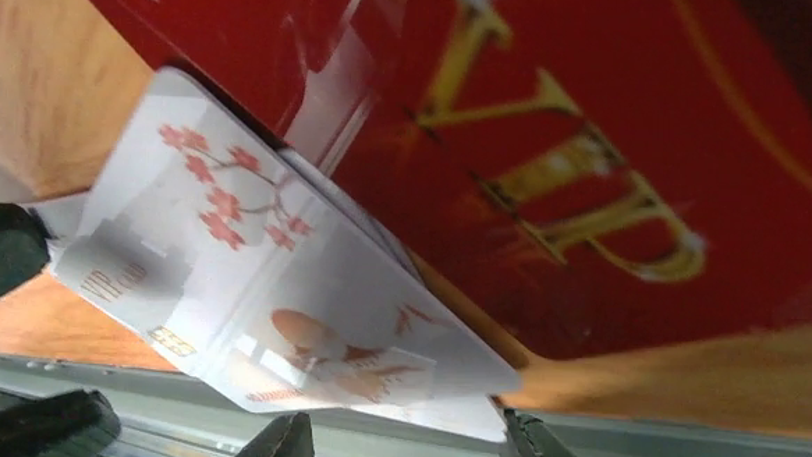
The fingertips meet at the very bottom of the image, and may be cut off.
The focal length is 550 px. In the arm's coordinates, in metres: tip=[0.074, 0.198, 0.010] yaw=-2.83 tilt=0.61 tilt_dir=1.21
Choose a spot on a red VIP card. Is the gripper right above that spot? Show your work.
Red VIP card: at (581, 109)
Going straight down, the gripper lands at: (414, 423)
Gap right in the picture ≈ 0.011 m
Gap up in the picture ≈ 0.073 m
Picture right, in the arm's axes = (cos(yaw), sin(yaw)) = (cos(-2.83), sin(-2.83)) = (-0.952, -0.307)
Picture up, in the arm's axes = (-sin(yaw), cos(yaw)) = (0.307, -0.952)
Move = gap right * picture right + gap up * picture up = 0.011 * (-0.952, -0.307) + 0.073 * (0.307, -0.952) = (0.012, -0.073) m
New position = tip + move = (0.074, 0.198) + (0.012, -0.073) = (0.086, 0.125) m
Length of the move = sqrt(0.012^2 + (-0.073)^2) = 0.074 m
Lined up (within 0.02 m)? 0.074 >= 0.02, so no
